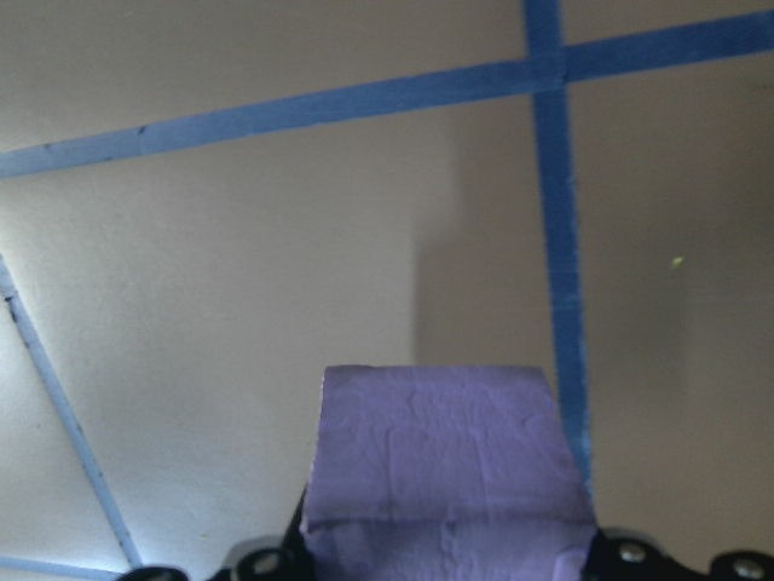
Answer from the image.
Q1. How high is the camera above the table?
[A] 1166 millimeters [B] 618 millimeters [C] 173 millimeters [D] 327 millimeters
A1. C

